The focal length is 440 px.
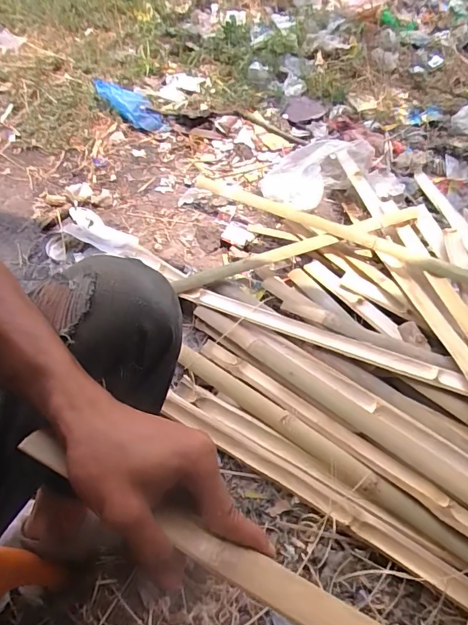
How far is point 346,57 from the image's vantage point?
1.529 m

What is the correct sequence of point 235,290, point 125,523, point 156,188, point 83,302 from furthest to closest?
point 156,188 > point 235,290 > point 83,302 > point 125,523

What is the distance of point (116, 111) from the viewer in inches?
51.19

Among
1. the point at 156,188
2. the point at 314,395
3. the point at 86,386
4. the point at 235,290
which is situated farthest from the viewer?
the point at 156,188

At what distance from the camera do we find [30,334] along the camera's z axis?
33.4 centimetres

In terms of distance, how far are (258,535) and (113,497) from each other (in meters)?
0.099

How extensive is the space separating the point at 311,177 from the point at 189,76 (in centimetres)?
60.7

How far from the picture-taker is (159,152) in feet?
4.202

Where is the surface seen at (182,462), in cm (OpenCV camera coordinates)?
(-3.2, 9.5, 27.6)

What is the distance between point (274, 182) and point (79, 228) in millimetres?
514

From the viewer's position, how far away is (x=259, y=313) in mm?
895

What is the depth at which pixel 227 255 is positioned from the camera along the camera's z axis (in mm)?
1062

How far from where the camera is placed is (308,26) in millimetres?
1640

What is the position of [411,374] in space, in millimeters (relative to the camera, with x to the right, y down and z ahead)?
(311, 109, 769)

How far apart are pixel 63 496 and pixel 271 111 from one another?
124.0 centimetres

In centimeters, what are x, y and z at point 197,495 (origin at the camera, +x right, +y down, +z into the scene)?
(-2.3, 11.8, 28.2)

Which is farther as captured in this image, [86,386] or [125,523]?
[86,386]

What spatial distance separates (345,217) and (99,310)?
0.917 meters

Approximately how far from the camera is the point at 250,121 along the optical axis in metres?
1.359

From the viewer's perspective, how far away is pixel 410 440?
2.336 ft

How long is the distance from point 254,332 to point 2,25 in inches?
58.71

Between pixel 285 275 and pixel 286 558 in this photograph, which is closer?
pixel 286 558

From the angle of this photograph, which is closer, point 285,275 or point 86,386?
point 86,386
